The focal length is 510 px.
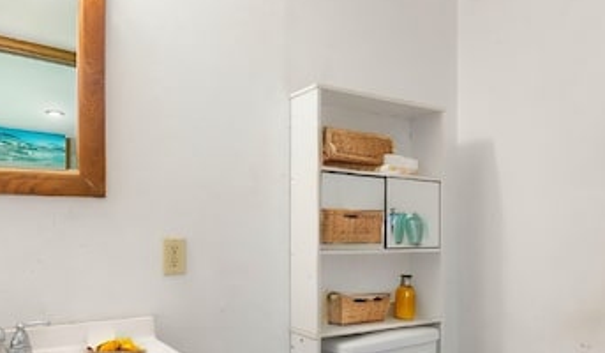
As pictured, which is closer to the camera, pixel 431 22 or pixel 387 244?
pixel 387 244

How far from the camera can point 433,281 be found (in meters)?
1.96

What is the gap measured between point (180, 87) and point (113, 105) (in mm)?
210

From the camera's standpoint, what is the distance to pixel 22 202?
5.05 ft

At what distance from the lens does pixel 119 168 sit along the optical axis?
1.65 m

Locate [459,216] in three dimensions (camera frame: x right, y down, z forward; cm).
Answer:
(71, 18, 222)

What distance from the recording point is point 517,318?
1904mm

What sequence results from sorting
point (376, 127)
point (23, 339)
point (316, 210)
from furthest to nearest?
point (376, 127), point (316, 210), point (23, 339)

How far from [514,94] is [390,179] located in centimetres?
65

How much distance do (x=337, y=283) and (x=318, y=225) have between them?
376 mm

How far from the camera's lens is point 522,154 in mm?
1965

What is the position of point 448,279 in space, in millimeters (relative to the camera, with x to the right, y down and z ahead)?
(661, 465, 2204)

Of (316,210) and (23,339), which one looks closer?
(23,339)

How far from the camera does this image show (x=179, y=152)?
1.74 metres

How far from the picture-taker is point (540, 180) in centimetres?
188

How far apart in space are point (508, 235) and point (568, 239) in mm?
274

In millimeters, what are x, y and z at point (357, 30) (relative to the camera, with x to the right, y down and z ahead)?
(232, -578, 2126)

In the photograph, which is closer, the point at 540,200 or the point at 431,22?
the point at 540,200

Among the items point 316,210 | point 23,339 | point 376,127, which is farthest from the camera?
point 376,127

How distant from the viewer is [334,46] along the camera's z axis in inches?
81.4

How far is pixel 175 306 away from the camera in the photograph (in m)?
1.68

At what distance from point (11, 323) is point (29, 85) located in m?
0.65

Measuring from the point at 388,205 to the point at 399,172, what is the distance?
0.14 m
